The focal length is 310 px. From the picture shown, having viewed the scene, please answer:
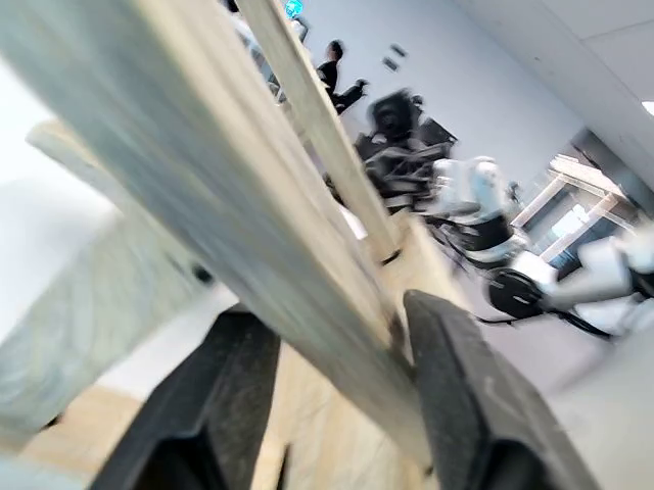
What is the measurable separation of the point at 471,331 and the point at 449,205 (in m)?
0.321

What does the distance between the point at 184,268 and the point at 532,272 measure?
424 mm

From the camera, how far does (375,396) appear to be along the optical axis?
0.082 meters

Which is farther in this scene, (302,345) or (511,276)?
(511,276)

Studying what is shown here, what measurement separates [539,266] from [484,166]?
0.152 m

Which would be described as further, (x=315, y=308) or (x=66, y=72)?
(x=315, y=308)

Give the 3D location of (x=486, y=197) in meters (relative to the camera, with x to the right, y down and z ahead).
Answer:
(0.174, -0.081, 0.356)

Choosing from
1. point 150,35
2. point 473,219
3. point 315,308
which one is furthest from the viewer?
point 473,219

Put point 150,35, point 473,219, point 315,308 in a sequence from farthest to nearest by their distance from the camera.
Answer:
point 473,219, point 315,308, point 150,35

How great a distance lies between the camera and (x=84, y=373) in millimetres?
94

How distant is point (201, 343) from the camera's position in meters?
0.068

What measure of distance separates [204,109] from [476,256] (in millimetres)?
402

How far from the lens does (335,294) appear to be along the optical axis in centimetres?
6.8

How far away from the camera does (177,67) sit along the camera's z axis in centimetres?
4.7

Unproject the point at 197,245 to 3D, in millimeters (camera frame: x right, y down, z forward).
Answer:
(-27, -4, 61)

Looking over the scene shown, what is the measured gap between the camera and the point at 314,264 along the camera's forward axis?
64mm

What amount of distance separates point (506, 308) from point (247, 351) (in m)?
0.429

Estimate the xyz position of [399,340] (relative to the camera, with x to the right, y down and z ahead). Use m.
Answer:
(0.018, 0.021, 0.088)

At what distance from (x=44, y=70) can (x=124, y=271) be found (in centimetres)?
5.3

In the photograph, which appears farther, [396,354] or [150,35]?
[396,354]

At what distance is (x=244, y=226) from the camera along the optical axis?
0.197 feet

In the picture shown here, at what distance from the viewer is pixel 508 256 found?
0.394 metres

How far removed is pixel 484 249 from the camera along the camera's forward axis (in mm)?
392
